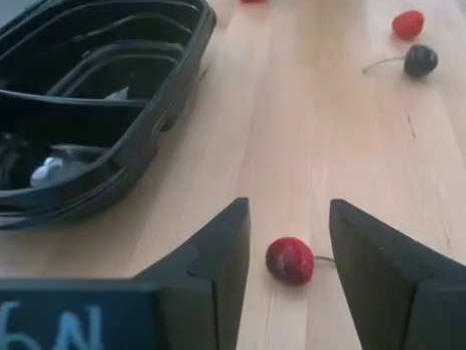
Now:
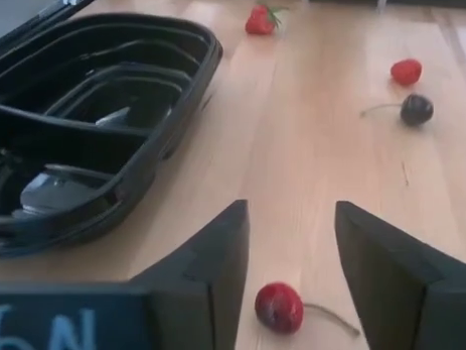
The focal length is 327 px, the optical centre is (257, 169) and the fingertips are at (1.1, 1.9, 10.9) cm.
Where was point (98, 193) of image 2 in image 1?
[98, 162]
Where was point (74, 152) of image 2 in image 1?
[78, 131]
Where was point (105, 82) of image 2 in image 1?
[102, 62]
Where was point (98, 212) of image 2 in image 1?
[101, 181]
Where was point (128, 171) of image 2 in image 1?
[126, 141]
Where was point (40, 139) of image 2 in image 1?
[44, 122]
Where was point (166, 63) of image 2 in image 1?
[160, 37]
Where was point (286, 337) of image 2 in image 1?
[298, 289]
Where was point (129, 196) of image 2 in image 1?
[131, 163]
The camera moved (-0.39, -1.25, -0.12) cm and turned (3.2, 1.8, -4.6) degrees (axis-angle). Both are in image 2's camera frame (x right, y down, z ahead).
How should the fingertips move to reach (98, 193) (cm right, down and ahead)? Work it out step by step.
Match in image 1: (98, 162)
Lens distortion: small
Corrected for the turn = (98, 162) rotated by (-3.2, -1.8, 4.6) degrees = (86, 167)
Parallax in y = 167 - 193 = -26 px
Pixels from centre = 167 - 169 = -2 px
Depth = (focal length * move down - pixels from centre * move ahead) / parallax = (327 * (-1.25) - (-2) * (-0.12)) / (-26) = (-408.75 - 0.24) / (-26) = -408.99 / (-26) = 15.7 cm
Right of the camera = (x - centre x) * depth / focal length = (98 - 257) * 15.7 / 327 = -7.6 cm
Down from the camera = (y - centre y) * depth / focal length = (193 - 169) * 15.7 / 327 = 1.2 cm
From the fingertips = (right, down, depth) - fingertips = (-7.6, 1.2, 15.7) - (1.1, 1.9, 10.9) = (-8.7, -0.7, 4.8) cm
Between the fingers? no
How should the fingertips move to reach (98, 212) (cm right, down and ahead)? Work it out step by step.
Match in image 1: (101, 181)
Lens distortion: small
Corrected for the turn = (101, 181) rotated by (-3.2, -1.8, 4.6) degrees = (87, 186)
Parallax in y = 186 - 212 = -26 px
Pixels from centre = 186 - 169 = 17 px
Depth = (focal length * move down - pixels from centre * move ahead) / parallax = (327 * (-1.25) - 17 * (-0.12)) / (-26) = (-408.75 - (-2.04)) / (-26) = -406.71 / (-26) = 15.6 cm
Right of the camera = (x - centre x) * depth / focal length = (98 - 257) * 15.6 / 327 = -7.6 cm
Down from the camera = (y - centre y) * depth / focal length = (212 - 169) * 15.6 / 327 = 2.1 cm
From the fingertips = (right, down, depth) - fingertips = (-7.6, 2.1, 15.6) - (1.1, 1.9, 10.9) = (-8.7, 0.2, 4.7) cm
Between the fingers? no
